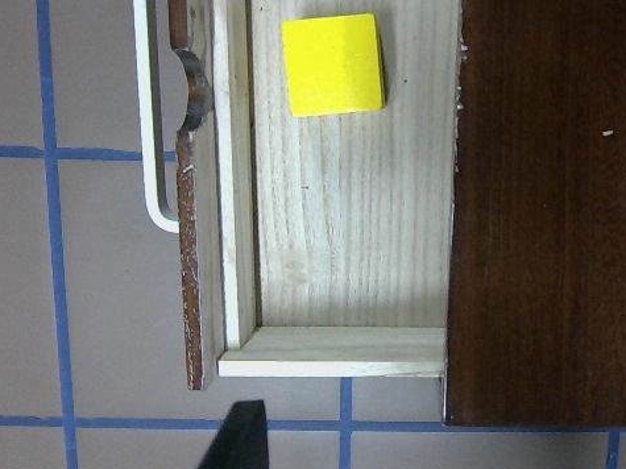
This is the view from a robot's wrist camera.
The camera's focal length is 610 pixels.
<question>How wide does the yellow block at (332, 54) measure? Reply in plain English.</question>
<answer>1.9 inches wide.</answer>
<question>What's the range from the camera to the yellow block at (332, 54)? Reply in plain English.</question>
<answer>The camera is 12.6 inches from the yellow block at (332, 54).</answer>
